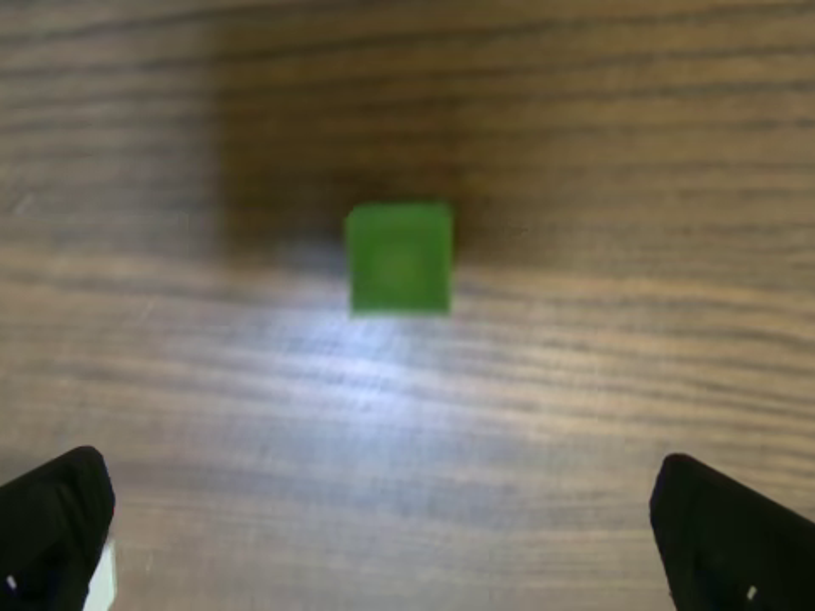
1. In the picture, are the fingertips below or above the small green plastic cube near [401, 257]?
below
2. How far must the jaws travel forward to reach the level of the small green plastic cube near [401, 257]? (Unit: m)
0.060 m
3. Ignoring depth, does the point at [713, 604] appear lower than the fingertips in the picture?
yes
